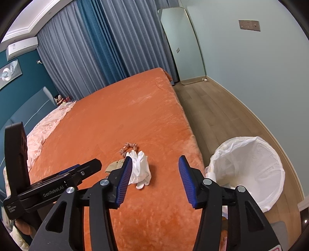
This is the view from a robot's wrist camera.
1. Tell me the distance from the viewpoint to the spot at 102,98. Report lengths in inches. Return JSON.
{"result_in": 43.5}
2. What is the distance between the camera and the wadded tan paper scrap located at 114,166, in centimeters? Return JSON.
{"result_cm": 38.8}
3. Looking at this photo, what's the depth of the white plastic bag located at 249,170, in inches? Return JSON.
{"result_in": 13.3}
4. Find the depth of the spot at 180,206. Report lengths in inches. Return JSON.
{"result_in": 9.9}
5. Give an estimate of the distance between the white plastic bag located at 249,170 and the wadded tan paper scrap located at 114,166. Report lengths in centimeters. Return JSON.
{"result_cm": 51.1}
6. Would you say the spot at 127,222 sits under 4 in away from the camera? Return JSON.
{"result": false}
